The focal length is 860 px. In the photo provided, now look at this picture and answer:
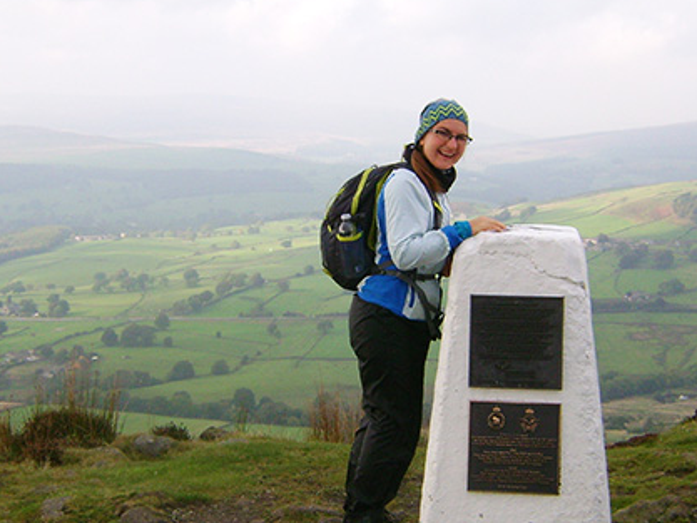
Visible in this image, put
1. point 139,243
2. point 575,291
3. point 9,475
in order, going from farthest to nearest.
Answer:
point 139,243
point 9,475
point 575,291

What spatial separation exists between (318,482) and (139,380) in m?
24.5

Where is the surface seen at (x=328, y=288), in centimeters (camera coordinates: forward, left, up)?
(5308, 123, -169)

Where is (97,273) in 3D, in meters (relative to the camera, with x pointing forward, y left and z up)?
(64.46, 18.74, -0.92)

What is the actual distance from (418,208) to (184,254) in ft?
223

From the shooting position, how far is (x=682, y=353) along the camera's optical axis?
33.4 meters

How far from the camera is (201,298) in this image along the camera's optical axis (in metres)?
50.5

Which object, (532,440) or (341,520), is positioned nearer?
(532,440)

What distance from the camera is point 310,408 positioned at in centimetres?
1054

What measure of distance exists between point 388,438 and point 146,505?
2.39 meters

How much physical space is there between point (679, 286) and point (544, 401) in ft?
138

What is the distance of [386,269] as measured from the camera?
209 inches

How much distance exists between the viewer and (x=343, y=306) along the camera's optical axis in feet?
151

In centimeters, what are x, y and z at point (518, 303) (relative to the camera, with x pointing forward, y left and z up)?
(514, -103, -25)

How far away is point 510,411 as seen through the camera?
17.0 ft

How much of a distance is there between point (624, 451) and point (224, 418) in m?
15.7

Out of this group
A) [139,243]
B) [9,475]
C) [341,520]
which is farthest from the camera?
[139,243]

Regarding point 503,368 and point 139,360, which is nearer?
point 503,368

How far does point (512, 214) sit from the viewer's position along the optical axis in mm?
53552

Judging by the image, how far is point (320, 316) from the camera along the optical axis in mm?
43868

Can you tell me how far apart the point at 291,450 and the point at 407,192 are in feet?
13.6

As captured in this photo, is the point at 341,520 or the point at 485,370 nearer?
the point at 485,370

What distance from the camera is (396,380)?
17.7 ft
